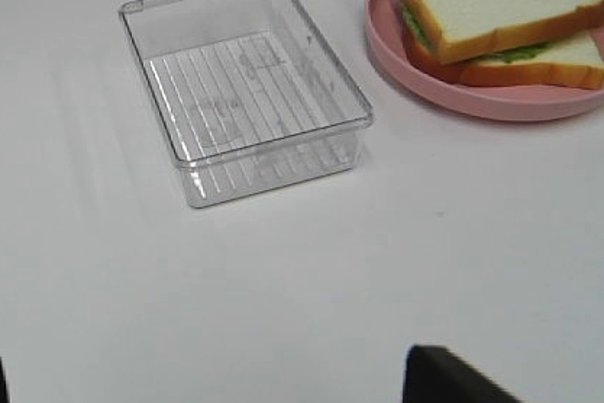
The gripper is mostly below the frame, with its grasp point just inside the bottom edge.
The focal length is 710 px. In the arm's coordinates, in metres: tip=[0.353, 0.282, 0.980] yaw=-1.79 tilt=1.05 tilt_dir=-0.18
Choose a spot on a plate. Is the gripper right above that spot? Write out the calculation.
Plate: at (493, 105)
Spot straight below the gripper: below the picture
Gap right in the picture ~ 0.193 m
Gap up in the picture ~ 0.321 m
Picture right, in the arm's axes = (cos(yaw), sin(yaw)) = (cos(-1.79), sin(-1.79)) = (-0.217, -0.976)
Picture up, in the arm's axes = (-sin(yaw), cos(yaw)) = (0.976, -0.217)
Move = gap right * picture right + gap up * picture up = 0.193 * (-0.217, -0.976) + 0.321 * (0.976, -0.217) = (0.271, -0.258) m
Target = tip + move = (0.353, 0.282) + (0.271, -0.258) = (0.624, 0.024) m
Length of the move = sqrt(0.271**2 + (-0.258)**2) = 0.374 m
Lined up (within 0.02 m)? 0.374 >= 0.02, so no
